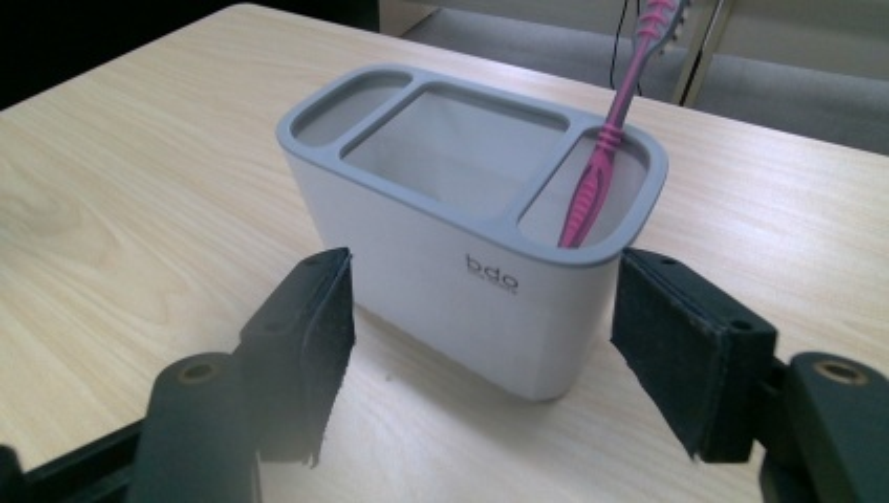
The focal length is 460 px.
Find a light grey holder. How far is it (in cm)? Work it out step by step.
Location: (437, 162)
Endpoints: (402, 330), (496, 89)
Span in the image = sqrt((496 - 402)^2 + (330 - 89)^2) = 259 px
Real span: about 12.8 cm
Distance from the camera = focal length * real span / span in the image = 460 * 12.8 / 259 = 22.7 cm
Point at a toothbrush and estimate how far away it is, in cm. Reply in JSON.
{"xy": [581, 210], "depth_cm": 18.7}
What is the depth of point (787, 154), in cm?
33.7
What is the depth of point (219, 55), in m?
0.502
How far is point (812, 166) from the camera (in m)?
0.327
